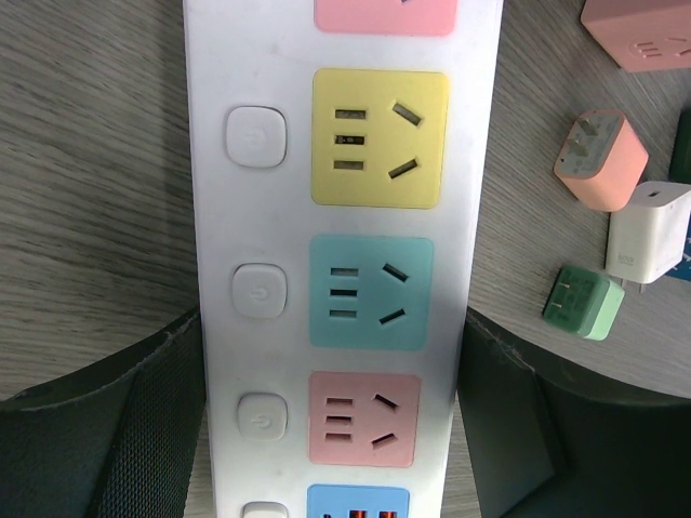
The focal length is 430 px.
The distance between the lens and pixel (389,424) is 13.0 centimetres.
Straight-line distance, pixel (118,177) to pixel (243,300): 5.3 centimetres.
Seen from the camera, pixel (118,177) lies at a depth of 12.5 centimetres.
In camera coordinates, pixel (243,300) has a depth of 11.9 centimetres.
Straight-line distance, pixel (472,433) to pixel (389,424): 2.4 centimetres.
The distance between the lens and pixel (472,433) is 12.2 centimetres.
The actual distance between pixel (360,305) and pixel (187,416) is close to 5.6 centimetres.
